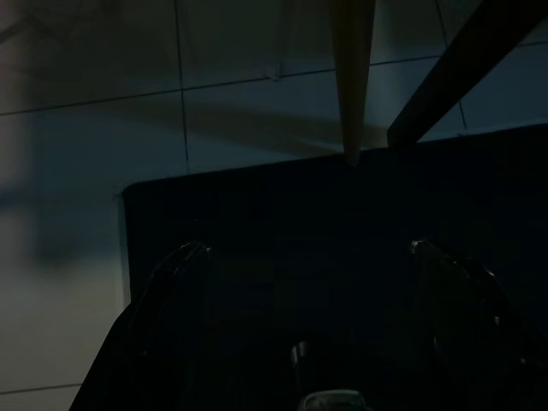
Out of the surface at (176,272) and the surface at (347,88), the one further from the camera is the surface at (347,88).
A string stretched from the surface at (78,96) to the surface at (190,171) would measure 13.4in.
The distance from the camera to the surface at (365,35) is 15.4in.
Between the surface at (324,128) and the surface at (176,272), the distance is 27.1in.
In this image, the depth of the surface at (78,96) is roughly 31.7in.
